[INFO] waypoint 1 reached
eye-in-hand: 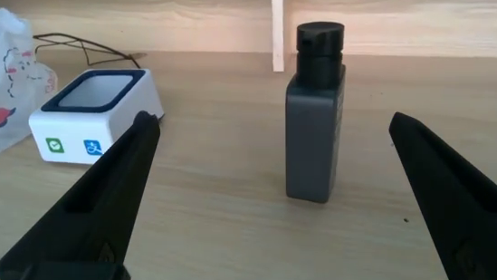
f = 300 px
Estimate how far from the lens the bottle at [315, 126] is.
0.210 metres

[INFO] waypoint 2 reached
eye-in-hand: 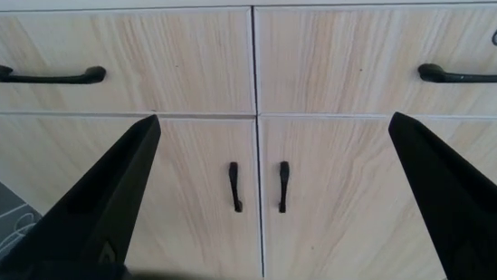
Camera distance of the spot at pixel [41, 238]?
0.067 metres

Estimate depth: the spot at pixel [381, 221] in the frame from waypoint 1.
0.237 metres

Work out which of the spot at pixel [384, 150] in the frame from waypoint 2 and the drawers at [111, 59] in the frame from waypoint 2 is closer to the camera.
the drawers at [111, 59] in the frame from waypoint 2

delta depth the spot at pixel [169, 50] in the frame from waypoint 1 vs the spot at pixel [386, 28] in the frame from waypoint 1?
0.168 metres

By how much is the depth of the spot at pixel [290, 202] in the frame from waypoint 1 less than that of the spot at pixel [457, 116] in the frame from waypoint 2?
0.143 metres

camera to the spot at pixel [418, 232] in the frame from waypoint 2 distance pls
0.664 metres

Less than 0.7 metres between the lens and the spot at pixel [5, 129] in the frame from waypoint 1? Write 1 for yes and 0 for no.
1

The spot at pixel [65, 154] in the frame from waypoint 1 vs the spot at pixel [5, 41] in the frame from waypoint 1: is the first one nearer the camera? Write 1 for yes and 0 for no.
1

